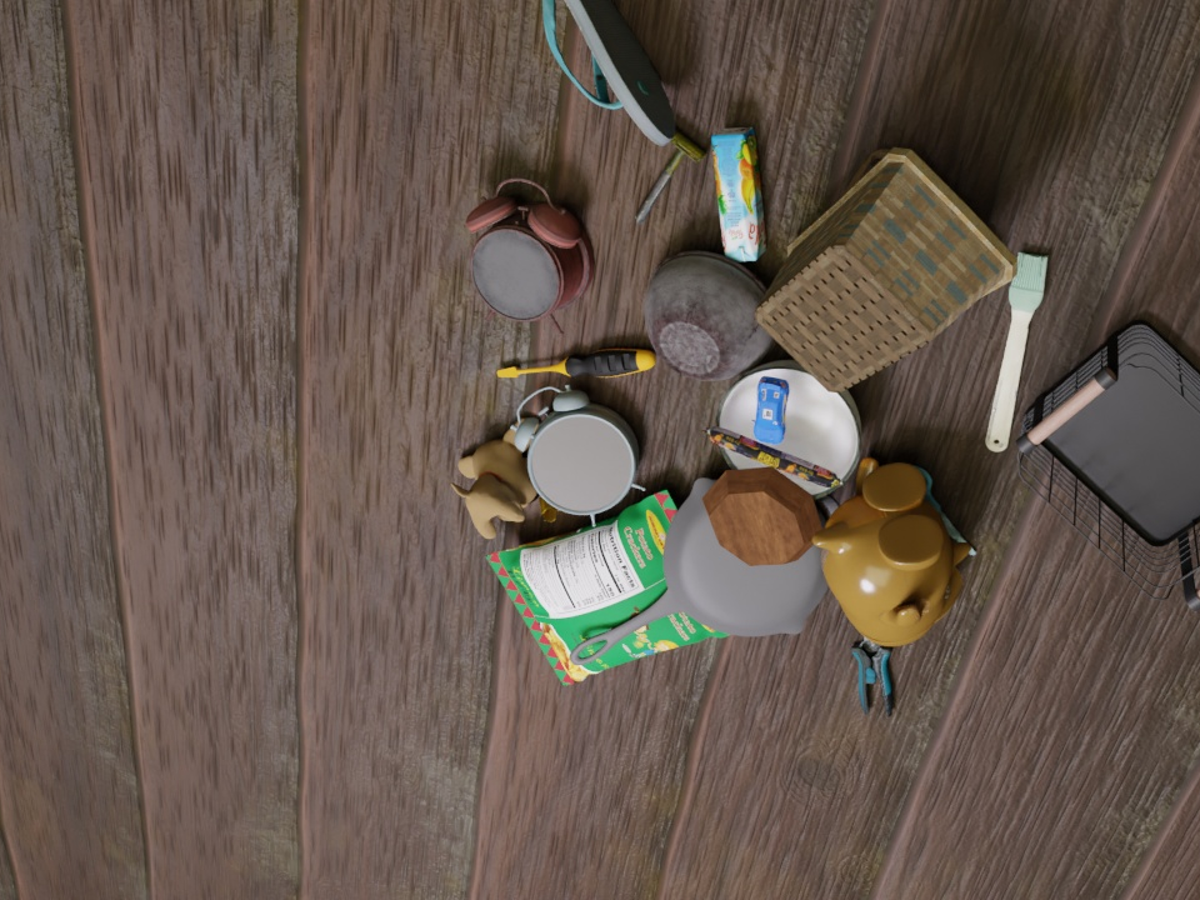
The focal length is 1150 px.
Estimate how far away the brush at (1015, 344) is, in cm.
114.1
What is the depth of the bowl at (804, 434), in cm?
120.0
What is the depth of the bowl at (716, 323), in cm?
115.9
